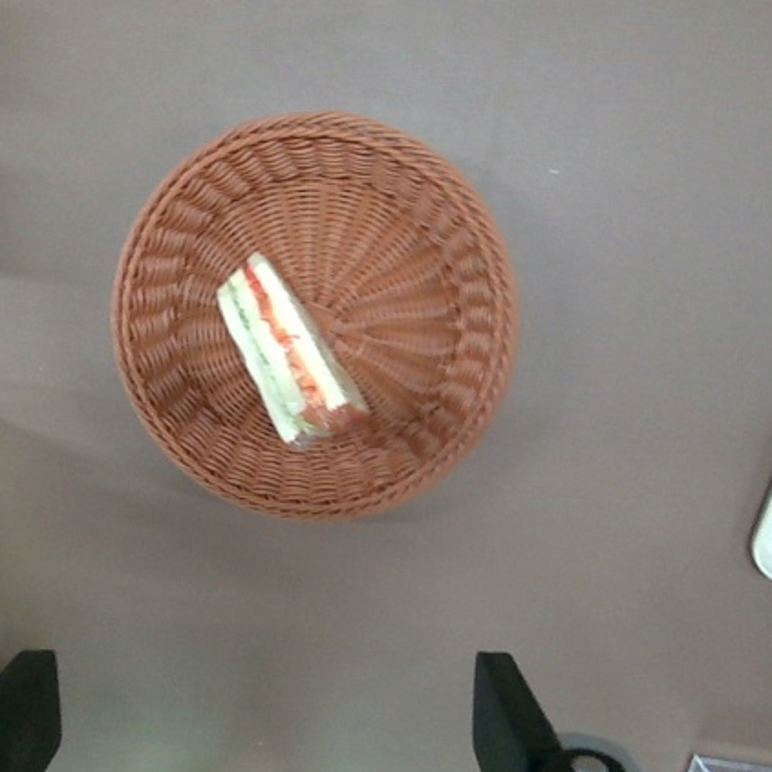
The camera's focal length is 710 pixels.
[request] Looking at the round reddish-brown basket, how wide is it?
[A] 29.2 centimetres [B] 16.2 centimetres
[reply] A
[request] In this picture, how far from the camera is the round reddish-brown basket?
[A] 54.3 centimetres [B] 33.2 centimetres [C] 20.3 centimetres
[reply] A
[request] Can you tell how far the sandwich is from the camera?
[A] 48.3 centimetres [B] 78.8 centimetres [C] 29.5 centimetres [D] 128.8 centimetres
[reply] A
